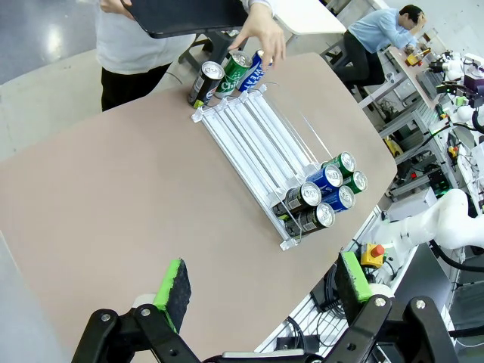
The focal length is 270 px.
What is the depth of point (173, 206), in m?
0.533
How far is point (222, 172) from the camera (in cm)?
61.1
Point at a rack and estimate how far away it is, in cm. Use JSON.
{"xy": [262, 145], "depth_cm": 68.4}
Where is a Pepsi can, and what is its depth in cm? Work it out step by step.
Position in the image: (328, 178)
Endpoints: (320, 170), (333, 191)
Size in pixels = √((333 − 320)² + (191 − 170)²) = 25 px
True size ≈ 5.4 cm
Depth = focal length × true size / size in pixels = 270 × 5.4 / 25 = 58.3 cm
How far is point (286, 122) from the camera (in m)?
0.766
